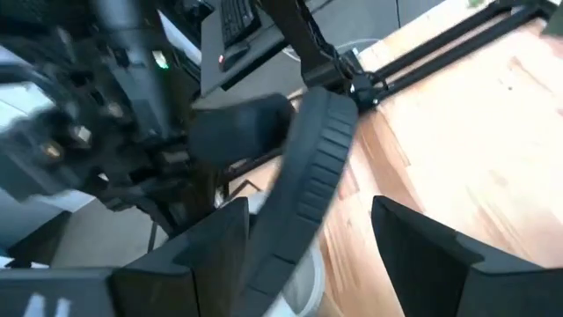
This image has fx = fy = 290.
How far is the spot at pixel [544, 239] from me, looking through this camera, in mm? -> 369 mm
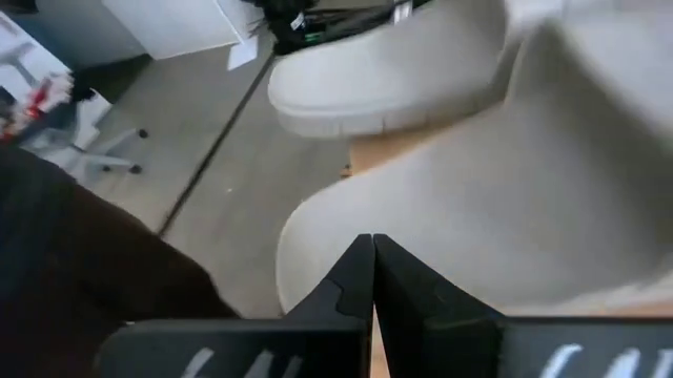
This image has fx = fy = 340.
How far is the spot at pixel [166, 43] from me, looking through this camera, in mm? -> 3159 mm
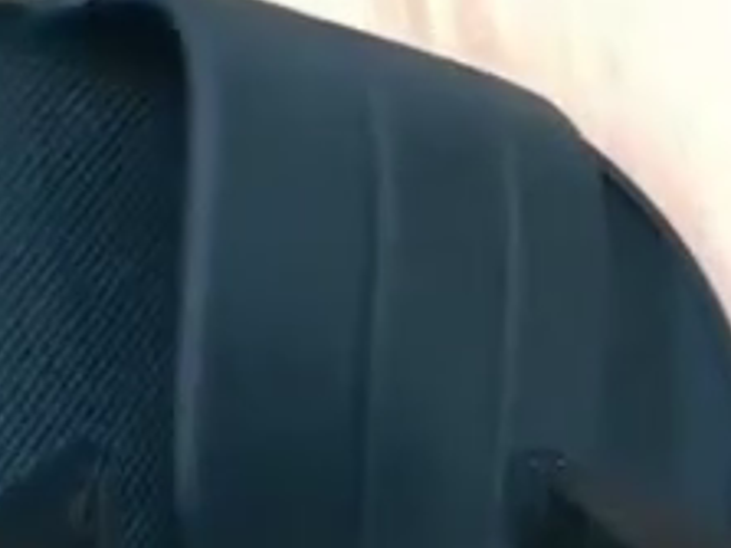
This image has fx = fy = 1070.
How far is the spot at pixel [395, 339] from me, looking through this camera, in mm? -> 125 mm
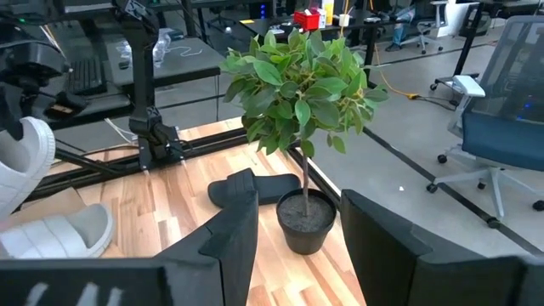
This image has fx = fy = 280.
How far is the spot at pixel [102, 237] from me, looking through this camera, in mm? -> 430 mm
